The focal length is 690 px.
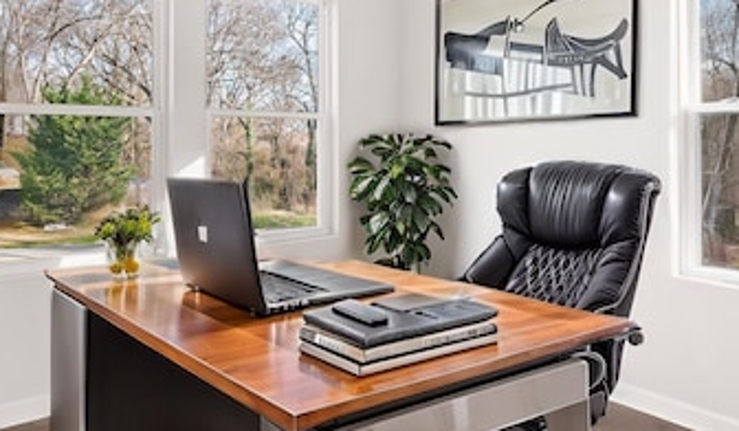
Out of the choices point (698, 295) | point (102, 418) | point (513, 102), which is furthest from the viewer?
point (513, 102)

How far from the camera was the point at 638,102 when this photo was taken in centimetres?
327

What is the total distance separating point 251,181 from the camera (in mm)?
3802

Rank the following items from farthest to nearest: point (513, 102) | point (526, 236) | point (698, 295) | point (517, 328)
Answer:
point (513, 102) > point (698, 295) > point (526, 236) > point (517, 328)

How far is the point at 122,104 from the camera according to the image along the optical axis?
10.6ft

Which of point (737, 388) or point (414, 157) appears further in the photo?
point (414, 157)

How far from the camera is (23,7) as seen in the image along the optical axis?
288cm

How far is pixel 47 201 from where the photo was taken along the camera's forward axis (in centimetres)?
304

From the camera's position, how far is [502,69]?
3808 millimetres

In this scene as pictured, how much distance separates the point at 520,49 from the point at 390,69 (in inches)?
36.0

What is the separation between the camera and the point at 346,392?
1.21m

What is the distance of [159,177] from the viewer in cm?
339

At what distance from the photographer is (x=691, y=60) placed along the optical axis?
3183mm

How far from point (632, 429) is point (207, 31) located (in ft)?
8.77

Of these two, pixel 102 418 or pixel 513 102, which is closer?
pixel 102 418

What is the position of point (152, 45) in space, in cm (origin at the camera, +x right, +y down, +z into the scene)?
(-109, -85, 330)

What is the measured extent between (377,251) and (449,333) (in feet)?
8.99

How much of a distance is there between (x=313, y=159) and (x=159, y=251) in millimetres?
1145

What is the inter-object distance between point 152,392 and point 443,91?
8.43 feet

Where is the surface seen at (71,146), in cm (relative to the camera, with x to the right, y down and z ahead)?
(-140, -32, 309)

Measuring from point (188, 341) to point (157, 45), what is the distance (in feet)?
7.43

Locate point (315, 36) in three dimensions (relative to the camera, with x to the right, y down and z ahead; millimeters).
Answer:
(-326, -1078, 4057)

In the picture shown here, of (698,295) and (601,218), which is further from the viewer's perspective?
(698,295)
